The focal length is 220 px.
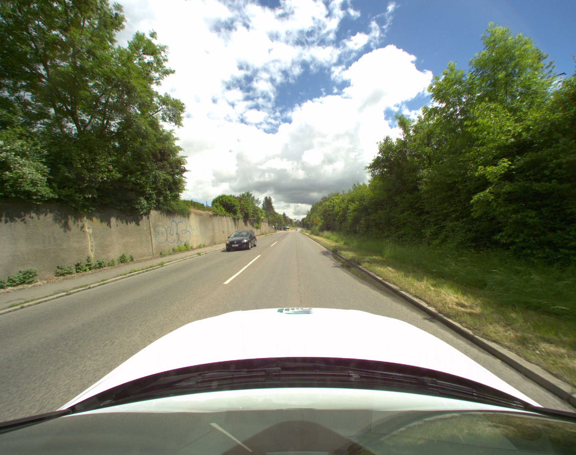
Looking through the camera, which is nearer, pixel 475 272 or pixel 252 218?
pixel 475 272

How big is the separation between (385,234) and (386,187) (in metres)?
3.50

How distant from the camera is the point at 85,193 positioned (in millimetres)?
8882

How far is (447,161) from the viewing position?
821 centimetres

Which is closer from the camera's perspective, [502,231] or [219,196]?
[502,231]

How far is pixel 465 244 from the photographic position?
7.43m

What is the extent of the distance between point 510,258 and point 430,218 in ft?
13.2

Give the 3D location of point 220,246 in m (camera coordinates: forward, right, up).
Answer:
(20.12, -6.70, -1.86)

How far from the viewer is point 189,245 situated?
664 inches

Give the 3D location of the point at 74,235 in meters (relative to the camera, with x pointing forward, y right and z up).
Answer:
(8.41, -8.48, -0.35)

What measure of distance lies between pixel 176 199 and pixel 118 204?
5.42 metres

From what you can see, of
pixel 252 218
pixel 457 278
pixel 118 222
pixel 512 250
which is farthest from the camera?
pixel 252 218

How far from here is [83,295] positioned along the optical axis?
18.4ft

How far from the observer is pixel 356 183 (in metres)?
31.3

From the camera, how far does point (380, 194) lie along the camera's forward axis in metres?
14.0

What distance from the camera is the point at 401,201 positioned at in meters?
12.5

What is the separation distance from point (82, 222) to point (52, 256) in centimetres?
172

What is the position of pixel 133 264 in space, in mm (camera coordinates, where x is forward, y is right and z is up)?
(10541, -7759, -1823)

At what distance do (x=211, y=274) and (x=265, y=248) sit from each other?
8.62 metres

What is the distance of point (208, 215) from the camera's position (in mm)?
21976

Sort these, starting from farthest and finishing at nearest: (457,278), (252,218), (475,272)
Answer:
(252,218) → (457,278) → (475,272)

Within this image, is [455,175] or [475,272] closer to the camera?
[475,272]

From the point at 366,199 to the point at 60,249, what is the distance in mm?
17836
